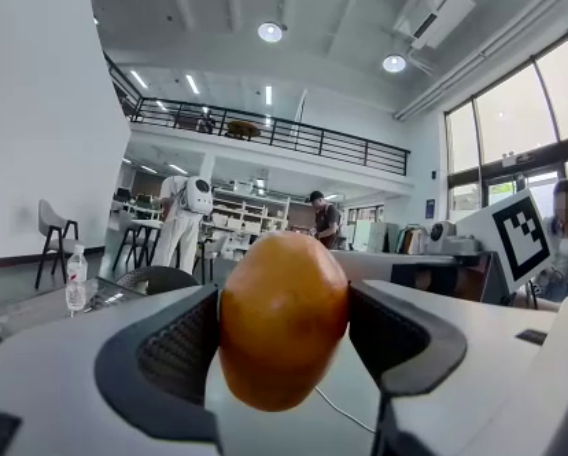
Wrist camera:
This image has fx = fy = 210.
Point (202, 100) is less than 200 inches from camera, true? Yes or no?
no
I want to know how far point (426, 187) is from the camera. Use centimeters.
454.8
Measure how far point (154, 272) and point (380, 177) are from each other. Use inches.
205.4
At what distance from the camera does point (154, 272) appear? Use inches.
47.1
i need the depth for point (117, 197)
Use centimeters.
678.3
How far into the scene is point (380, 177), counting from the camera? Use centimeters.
493.7
